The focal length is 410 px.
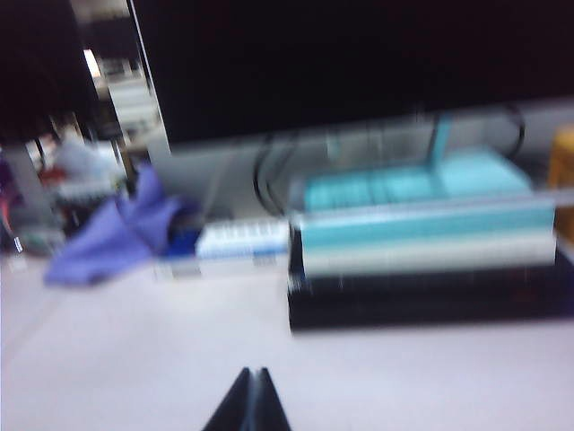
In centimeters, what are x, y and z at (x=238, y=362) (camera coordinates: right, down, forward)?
(-5.3, 14.5, 40.2)

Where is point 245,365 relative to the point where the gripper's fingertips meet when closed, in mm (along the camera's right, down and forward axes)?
(-37, 110, 303)

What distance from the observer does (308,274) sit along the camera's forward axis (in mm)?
435

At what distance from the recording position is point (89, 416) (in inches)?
14.40

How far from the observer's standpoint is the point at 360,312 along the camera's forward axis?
16.31 inches

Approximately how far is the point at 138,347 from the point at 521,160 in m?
0.554

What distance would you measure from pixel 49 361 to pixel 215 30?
385mm

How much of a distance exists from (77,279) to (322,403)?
39.8cm

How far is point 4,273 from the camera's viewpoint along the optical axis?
63.7 centimetres

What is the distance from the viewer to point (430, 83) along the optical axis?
0.410m

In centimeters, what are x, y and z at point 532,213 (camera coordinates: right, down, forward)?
(23.5, -0.1, 40.2)

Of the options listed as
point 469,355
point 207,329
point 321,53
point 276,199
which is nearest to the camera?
point 469,355

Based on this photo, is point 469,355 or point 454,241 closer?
point 469,355

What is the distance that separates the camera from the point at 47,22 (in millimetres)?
670

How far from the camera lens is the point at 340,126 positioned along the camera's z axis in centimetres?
43.5

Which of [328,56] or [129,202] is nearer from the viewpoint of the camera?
[328,56]

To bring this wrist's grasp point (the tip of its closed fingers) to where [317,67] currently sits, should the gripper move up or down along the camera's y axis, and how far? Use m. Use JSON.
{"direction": "up", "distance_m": 0.183}

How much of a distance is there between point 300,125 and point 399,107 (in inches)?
4.08

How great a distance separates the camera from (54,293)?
0.565 m

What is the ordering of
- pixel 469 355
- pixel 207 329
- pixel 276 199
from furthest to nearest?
pixel 276 199 > pixel 207 329 > pixel 469 355

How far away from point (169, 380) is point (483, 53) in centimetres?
43.7

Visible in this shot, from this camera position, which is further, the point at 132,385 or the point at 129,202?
the point at 129,202

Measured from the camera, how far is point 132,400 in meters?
0.376

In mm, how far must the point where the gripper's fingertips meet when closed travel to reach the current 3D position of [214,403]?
301

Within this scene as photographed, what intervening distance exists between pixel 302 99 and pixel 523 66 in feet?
0.714

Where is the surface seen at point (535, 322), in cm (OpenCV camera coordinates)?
(23.8, 10.6, 40.1)

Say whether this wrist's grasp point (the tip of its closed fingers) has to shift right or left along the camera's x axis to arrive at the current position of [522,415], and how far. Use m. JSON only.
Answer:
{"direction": "right", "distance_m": 0.186}
